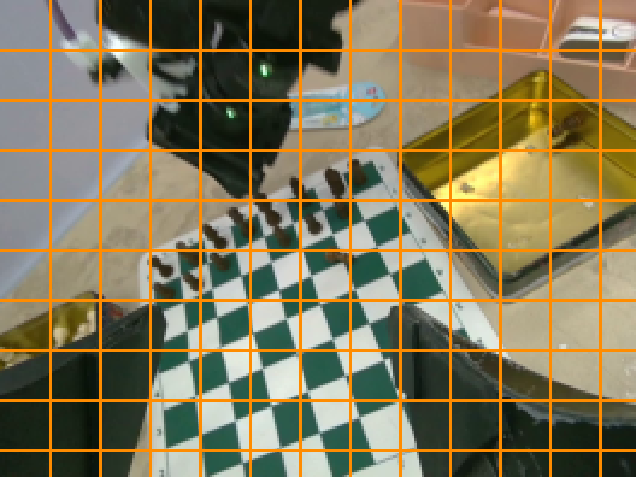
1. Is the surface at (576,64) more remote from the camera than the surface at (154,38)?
yep
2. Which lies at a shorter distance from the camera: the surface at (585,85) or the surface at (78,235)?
the surface at (585,85)
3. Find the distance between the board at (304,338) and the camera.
about 410mm
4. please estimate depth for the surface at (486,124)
about 453mm
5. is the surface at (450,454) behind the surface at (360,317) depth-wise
nope
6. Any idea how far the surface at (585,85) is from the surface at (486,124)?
about 107mm
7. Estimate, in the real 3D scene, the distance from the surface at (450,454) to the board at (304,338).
about 320mm
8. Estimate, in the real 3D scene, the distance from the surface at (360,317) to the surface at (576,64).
about 333mm
